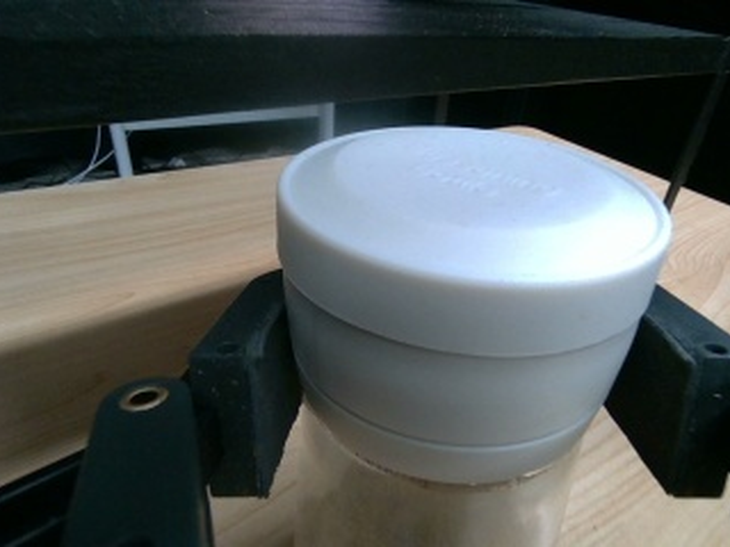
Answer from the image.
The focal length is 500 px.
Guess how far the spot at pixel <35, 441> is from the lens. Use inches. Digits only. -> 7.7
depth check: the spot at pixel <23, 327> beyond the spot at pixel <671, 267>? -> No
Along the viewing direction, how far away is the spot at pixel <119, 240>? Use inches. Digits only. -> 12.5
Work out how far the spot at pixel <598, 486> is from the camera's viewpoint. Use inches. Digits only. -> 7.8
Checking: how far is the spot at pixel <28, 299> from my camera right now? Use inches. Digits only. -> 10.3
what depth is the spot at pixel <434, 466> at
Use inches. Digits only. -> 2.6
Please estimate how far the spot at pixel <35, 441> lies from the spot at pixel <598, 486>. Use inches. Digits only. -> 8.8
